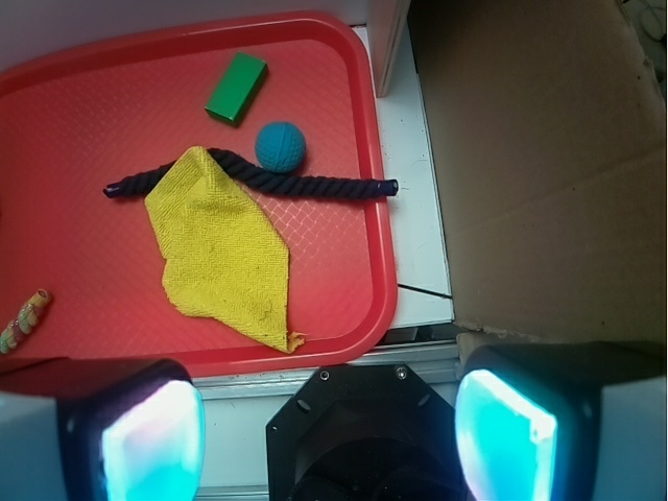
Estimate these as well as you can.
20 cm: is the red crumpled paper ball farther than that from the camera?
There isn't a red crumpled paper ball in this view.
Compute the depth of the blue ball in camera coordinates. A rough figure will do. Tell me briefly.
Approximately 26 cm.
